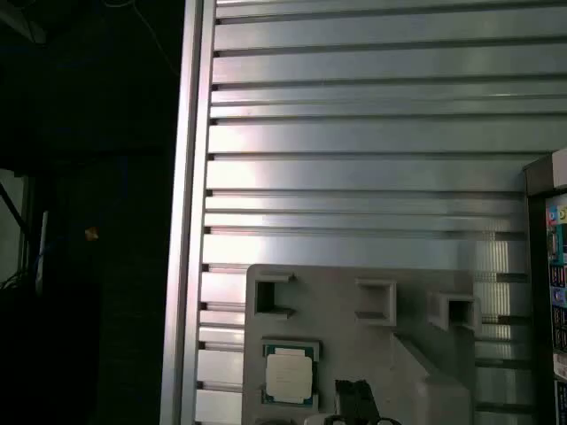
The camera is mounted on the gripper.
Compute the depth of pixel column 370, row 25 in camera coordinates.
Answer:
36.7 cm
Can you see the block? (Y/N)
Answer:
Y
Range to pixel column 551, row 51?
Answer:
34.6 cm
